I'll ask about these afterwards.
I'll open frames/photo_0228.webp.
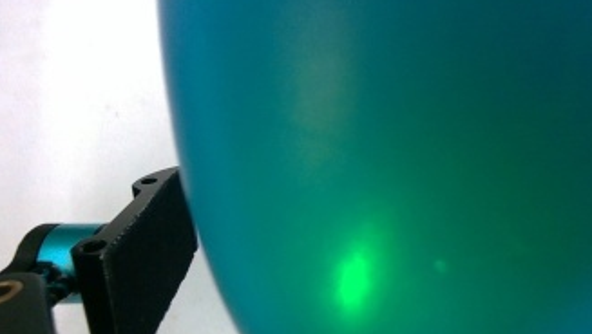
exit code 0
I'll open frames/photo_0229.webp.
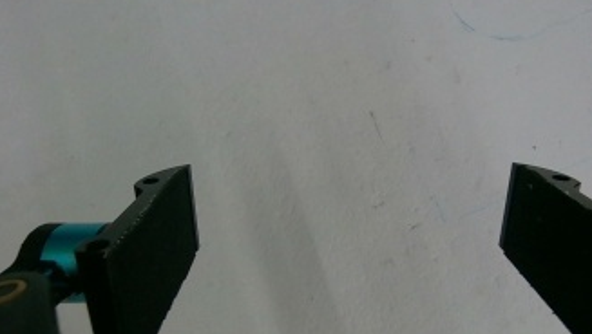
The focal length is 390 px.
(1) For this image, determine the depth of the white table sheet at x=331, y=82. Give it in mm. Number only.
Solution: 195
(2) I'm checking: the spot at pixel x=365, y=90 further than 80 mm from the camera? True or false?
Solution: True
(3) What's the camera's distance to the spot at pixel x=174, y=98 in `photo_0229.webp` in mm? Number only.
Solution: 189
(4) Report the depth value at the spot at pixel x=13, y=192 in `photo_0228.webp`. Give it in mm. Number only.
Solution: 190
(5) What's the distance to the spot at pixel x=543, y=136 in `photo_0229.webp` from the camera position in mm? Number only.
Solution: 200
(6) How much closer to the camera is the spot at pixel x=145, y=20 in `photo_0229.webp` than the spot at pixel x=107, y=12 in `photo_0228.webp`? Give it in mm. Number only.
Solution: 37
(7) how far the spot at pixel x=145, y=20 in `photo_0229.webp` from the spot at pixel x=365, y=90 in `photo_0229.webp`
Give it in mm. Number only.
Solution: 113
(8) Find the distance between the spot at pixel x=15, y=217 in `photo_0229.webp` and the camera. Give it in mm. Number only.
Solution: 179
